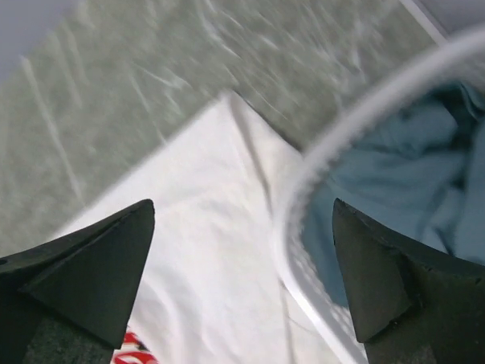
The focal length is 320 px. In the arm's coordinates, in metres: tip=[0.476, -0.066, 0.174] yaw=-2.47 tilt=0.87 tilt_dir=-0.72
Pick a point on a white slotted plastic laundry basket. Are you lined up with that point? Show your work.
White slotted plastic laundry basket: at (470, 58)
Where the gripper would land if lowered straight down: (281, 185)
Offset right in the image ≈ 0.129 m
Offset up in the image ≈ 0.088 m
Image right, in the arm's axes = (cos(yaw), sin(yaw)) = (cos(-2.47), sin(-2.47)) = (-0.783, -0.622)
Image up, in the arm's axes = (-sin(yaw), cos(yaw)) = (0.622, -0.783)
Move = offset right · image right + offset up · image up = 0.129 · (-0.783, -0.622) + 0.088 · (0.622, -0.783) = (-0.046, -0.149) m
Target = tip + move = (0.476, -0.066) + (-0.046, -0.149) = (0.430, -0.215) m
Distance to move = √((-0.046)² + (-0.149)²) = 0.156 m
Lined up (within 0.02 m)? 0.156 ≥ 0.02, so no
